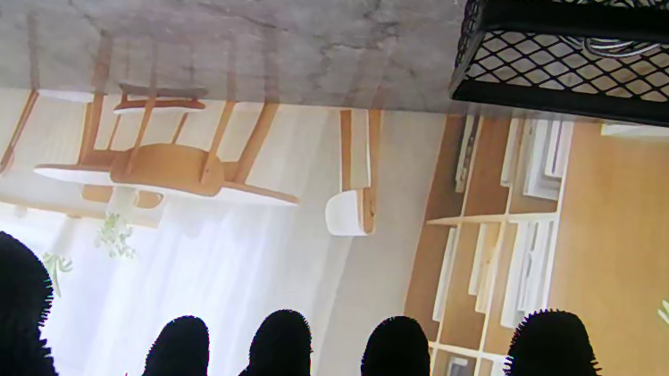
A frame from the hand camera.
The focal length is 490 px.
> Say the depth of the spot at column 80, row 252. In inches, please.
Roughly 22.4 in
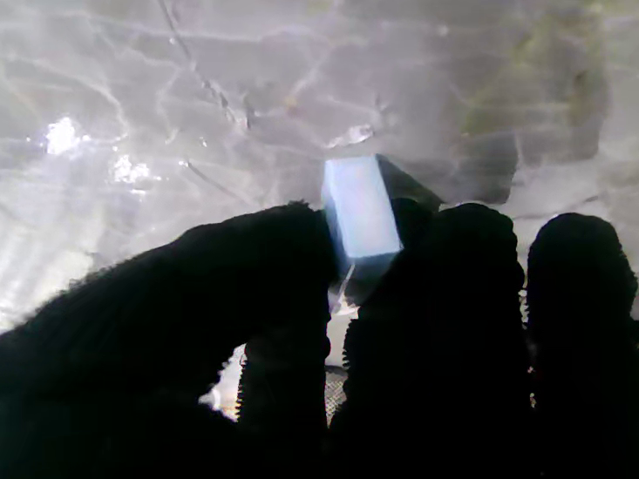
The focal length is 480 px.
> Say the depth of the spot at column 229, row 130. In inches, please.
Roughly 3.7 in
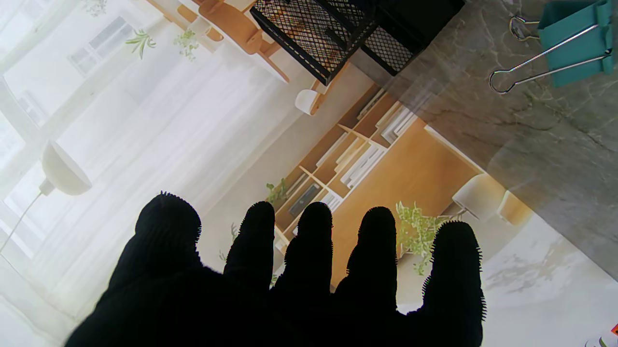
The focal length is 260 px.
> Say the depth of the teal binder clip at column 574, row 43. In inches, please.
Roughly 5.5 in
